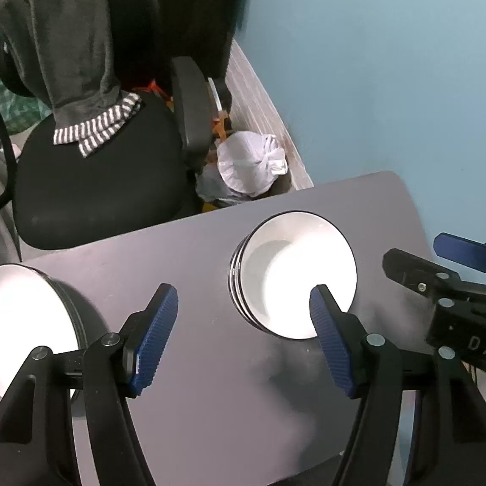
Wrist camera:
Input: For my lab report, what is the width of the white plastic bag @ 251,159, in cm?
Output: ~17.9 cm.
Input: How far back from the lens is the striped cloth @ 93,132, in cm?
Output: ~51.4 cm.
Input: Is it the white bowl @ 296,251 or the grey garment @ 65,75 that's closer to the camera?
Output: The white bowl.
